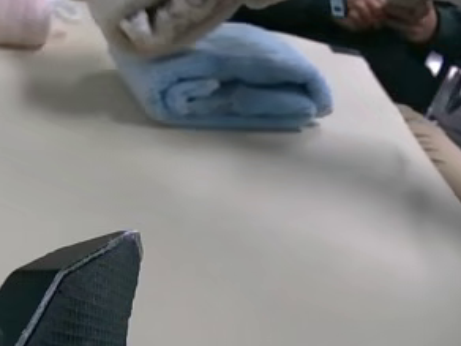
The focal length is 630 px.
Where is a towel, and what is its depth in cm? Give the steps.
Pixel: (242, 78)
Edges: (122, 76), (321, 76)
Apparent size = 321 − 122 = 199 px
Real size ≈ 14.9 cm
Distance from the camera = focal length × real size ÷ apparent size = 630 × 14.9 ÷ 199 = 47.2 cm
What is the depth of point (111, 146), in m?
0.39
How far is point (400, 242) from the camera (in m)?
0.36
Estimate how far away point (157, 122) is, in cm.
44.1
